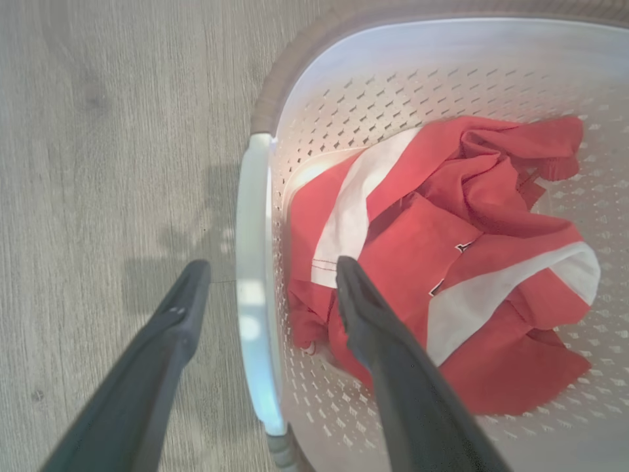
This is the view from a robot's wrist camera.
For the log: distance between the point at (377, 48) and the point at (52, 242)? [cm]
About 28.0cm.
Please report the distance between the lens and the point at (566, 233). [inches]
Close to 7.5in.
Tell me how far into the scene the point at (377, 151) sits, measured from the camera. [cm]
Looks like 24.3cm.
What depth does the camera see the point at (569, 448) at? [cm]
Roughly 19.1cm from the viewpoint.
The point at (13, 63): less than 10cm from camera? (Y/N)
N.
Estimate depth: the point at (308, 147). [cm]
22.3cm, roughly.
